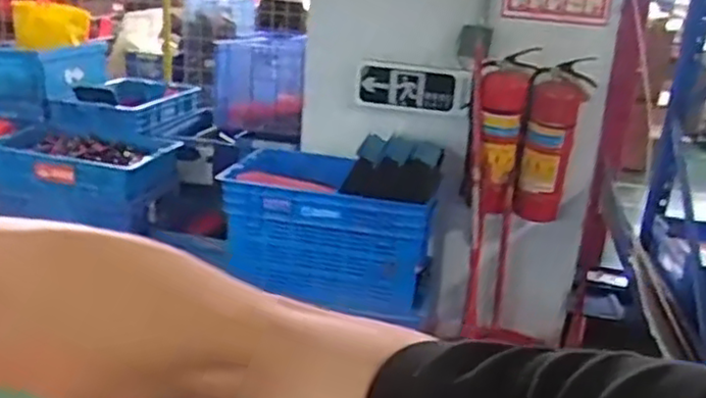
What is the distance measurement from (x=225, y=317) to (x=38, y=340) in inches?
3.33

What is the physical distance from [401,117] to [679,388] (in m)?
1.822

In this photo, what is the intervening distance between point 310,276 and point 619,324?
3.459 ft

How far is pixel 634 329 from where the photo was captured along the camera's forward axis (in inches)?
91.65

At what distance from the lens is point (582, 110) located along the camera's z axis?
1.801 metres

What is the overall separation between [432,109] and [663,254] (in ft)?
3.773

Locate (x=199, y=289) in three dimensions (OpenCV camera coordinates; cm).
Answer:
(-7.4, 4.4, 34.8)

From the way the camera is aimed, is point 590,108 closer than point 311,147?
Yes

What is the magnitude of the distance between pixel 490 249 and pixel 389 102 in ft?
1.636

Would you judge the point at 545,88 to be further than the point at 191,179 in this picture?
No

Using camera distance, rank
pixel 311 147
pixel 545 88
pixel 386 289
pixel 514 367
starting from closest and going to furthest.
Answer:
pixel 514 367 < pixel 545 88 < pixel 386 289 < pixel 311 147

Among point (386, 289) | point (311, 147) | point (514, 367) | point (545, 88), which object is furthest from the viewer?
point (311, 147)

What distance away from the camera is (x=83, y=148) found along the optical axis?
2.616 m

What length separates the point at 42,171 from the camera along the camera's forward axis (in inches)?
98.22

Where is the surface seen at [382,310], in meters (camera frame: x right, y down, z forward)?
(0.081, 0.310, 2.003)

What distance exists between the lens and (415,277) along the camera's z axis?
6.159ft

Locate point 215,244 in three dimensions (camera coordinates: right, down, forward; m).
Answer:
(-0.466, 0.154, 2.448)

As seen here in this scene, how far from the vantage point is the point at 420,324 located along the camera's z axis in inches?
78.52

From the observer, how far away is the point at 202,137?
9.166 ft

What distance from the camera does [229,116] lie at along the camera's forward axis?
2.715 m

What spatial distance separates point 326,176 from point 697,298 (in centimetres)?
119.8

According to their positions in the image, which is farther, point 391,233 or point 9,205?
point 9,205

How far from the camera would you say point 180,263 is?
34.9 cm
